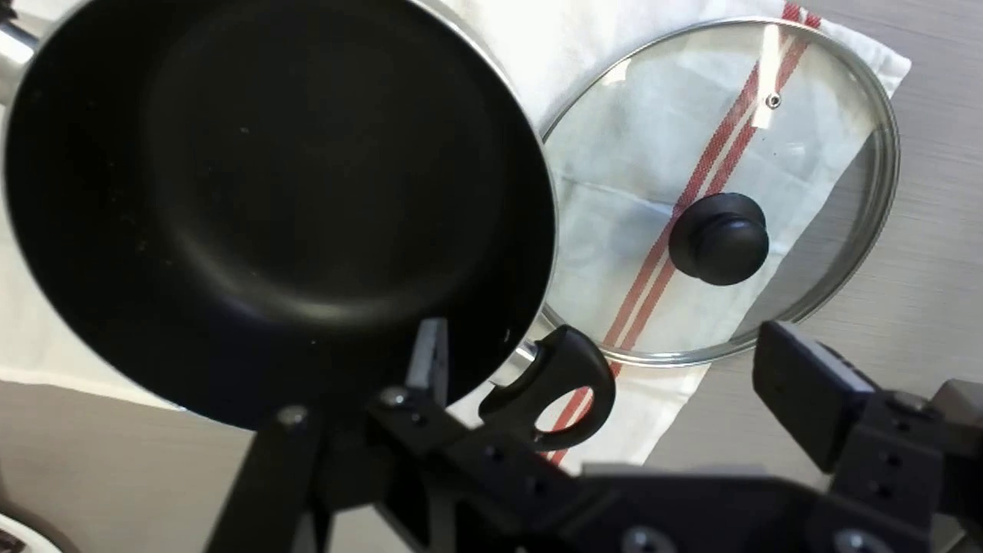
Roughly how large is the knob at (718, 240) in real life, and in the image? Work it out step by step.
Physical span ~ 5.7 cm
Edge pixels: (718, 193), (718, 286)
Span in the image = 286 - 193 = 93 px
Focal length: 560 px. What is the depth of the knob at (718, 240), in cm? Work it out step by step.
Depth = focal length * physical span / span in the image = 560 * 5.7 / 93 = 34.3 cm
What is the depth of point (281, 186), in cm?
36.0
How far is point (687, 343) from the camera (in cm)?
44.1
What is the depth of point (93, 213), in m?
0.300
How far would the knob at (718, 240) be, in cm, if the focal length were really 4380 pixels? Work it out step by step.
Depth = focal length * physical span / span in the image = 4380 * 5.7 / 93 = 268.5 cm
